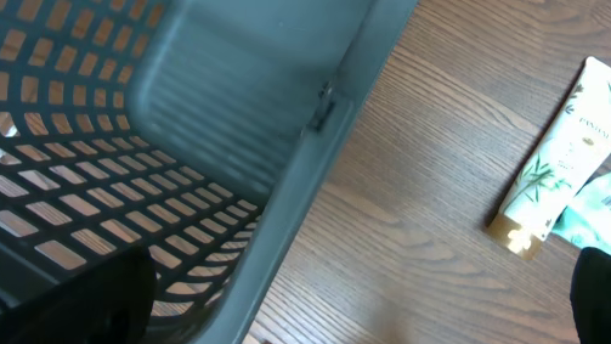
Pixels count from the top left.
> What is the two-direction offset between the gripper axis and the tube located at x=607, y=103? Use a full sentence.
The alignment correction needed for the tube located at x=607, y=103 in the gripper frame is 249 mm right and 76 mm down.
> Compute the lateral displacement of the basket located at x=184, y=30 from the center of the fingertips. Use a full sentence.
The side-to-side move that centers the gripper on the basket is 206 mm left.
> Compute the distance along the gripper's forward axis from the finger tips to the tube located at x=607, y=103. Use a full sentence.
Depth-wise, along the approach, the tube located at x=607, y=103 lies in front of the fingers by 292 mm.
